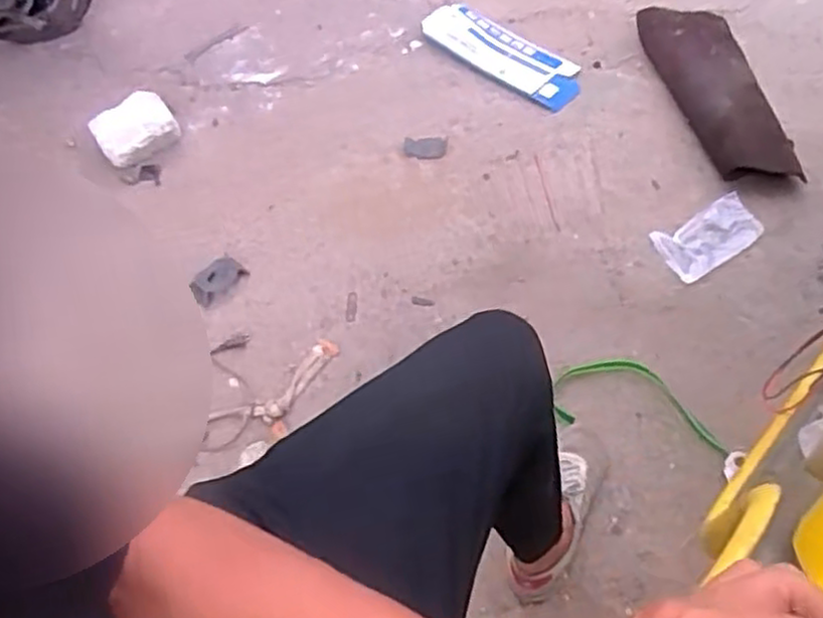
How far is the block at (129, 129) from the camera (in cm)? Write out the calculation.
Edges: (102, 153), (170, 110)
Real size ≈ 17.4 cm
Apparent size = √((170 - 102)² + (153 - 110)²) = 80 px
Focal length ≈ 730 px
Distance = focal length × real size / apparent size = 730 × 17.4 / 80 = 158.8 cm
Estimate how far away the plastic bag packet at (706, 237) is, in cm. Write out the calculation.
Edges: (665, 262), (747, 209)
Real size ≈ 18.2 cm
Apparent size = √((747 - 665)² + (262 - 209)²) = 98 px
Distance = focal length × real size / apparent size = 730 × 18.2 / 98 = 135.6 cm
